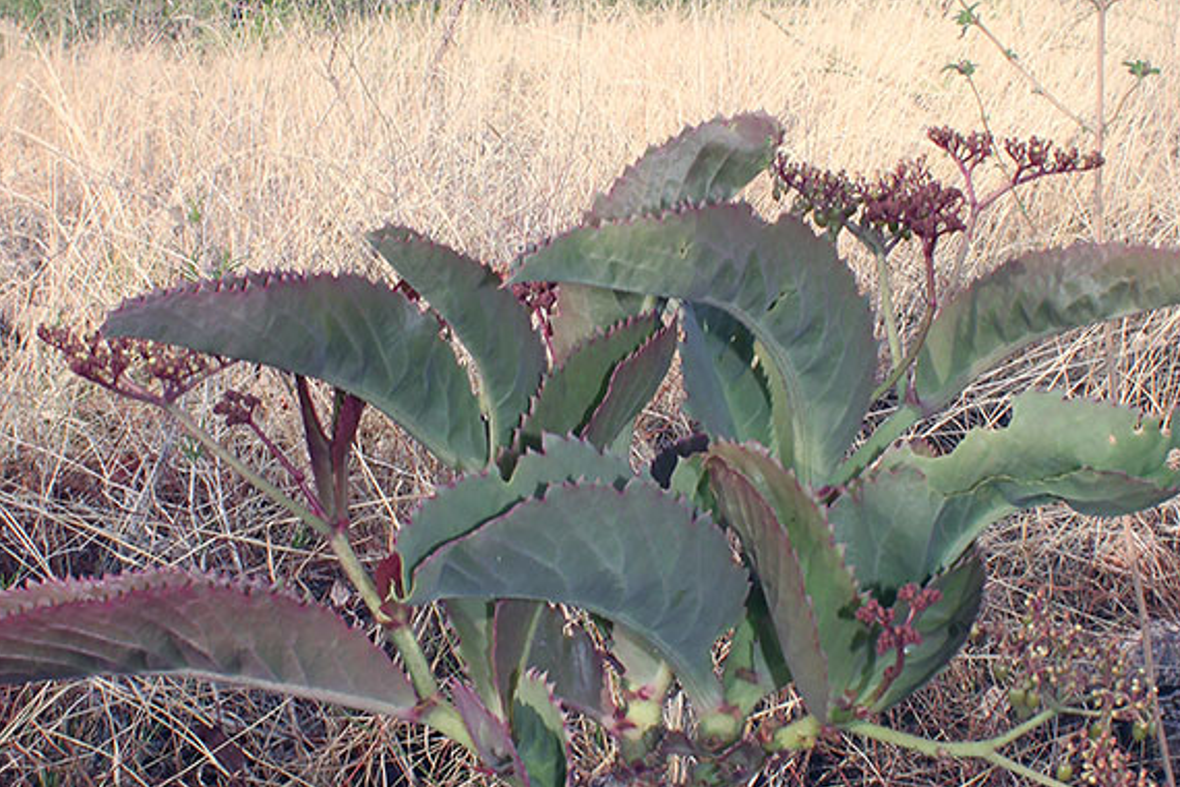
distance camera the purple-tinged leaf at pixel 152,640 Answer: The depth is 59.4 cm.
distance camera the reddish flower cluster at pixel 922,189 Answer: The depth is 70.3 cm.
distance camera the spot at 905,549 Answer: The depth is 64.9 cm.
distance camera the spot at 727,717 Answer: The depth is 63.9 cm.
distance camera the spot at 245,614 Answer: The depth is 59.8 cm.
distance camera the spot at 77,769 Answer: The depth is 98.9 cm.
